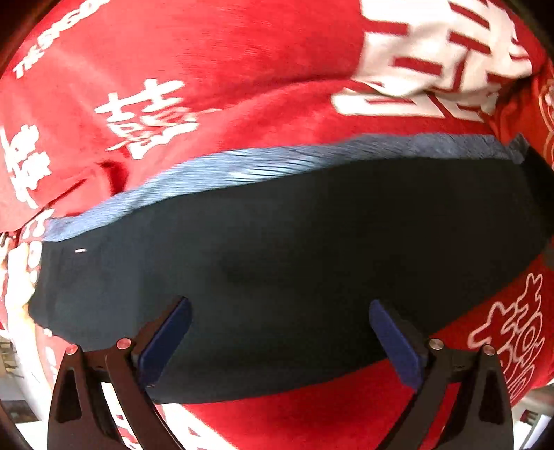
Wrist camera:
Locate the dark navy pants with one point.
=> <295, 249>
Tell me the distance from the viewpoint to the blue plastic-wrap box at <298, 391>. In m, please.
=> Not in this picture.
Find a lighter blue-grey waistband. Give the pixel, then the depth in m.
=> <264, 165>, 0.19 m
